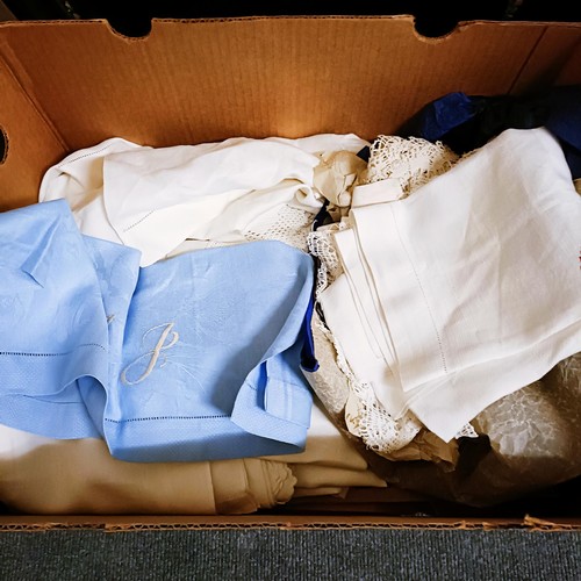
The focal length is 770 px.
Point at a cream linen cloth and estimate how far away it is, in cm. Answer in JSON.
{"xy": [187, 187], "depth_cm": 68.1}
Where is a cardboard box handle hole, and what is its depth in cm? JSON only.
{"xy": [131, 27], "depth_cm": 86.9}
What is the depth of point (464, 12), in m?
0.819
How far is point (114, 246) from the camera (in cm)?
67.5
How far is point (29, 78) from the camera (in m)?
0.698
